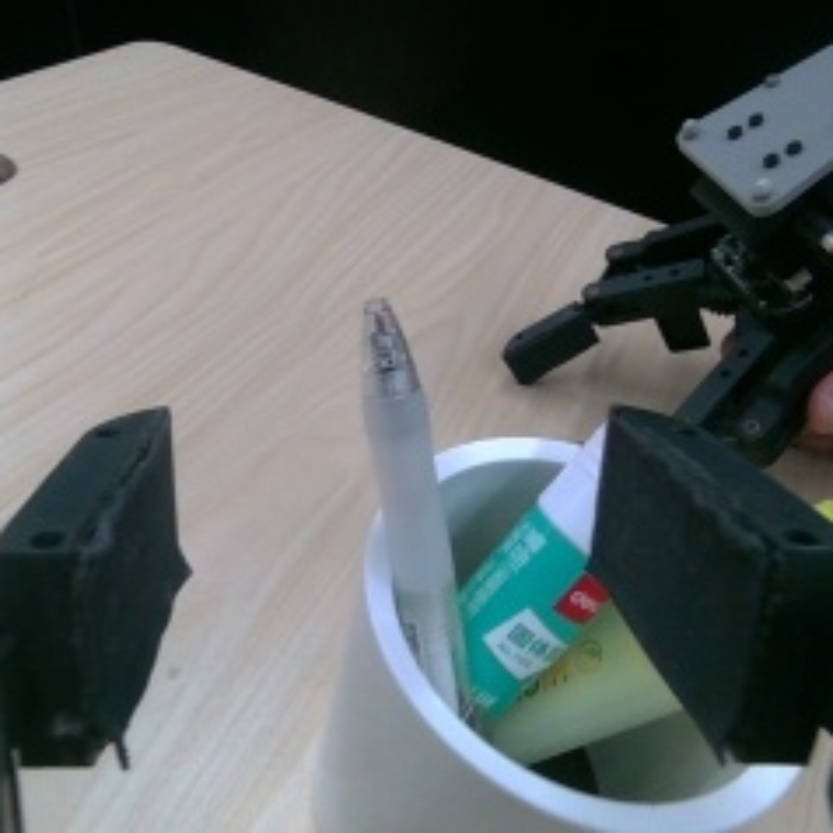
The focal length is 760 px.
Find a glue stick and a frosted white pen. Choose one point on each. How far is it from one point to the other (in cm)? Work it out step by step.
Glue stick: at (533, 596), depth ≈ 15.8 cm
Frosted white pen: at (432, 635), depth ≈ 14.5 cm
Offset across the image ≈ 2.4 cm
Depth offset = 15.8 - 14.5 = 1.3 cm
Straight-line distance = √(offset across the image² + depth offset²) = √(2.4² + 1.3²) = 2.7 cm
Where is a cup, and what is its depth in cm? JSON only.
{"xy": [411, 771], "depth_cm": 13.5}
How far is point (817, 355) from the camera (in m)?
0.256
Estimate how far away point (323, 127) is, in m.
0.522
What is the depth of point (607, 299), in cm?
31.9
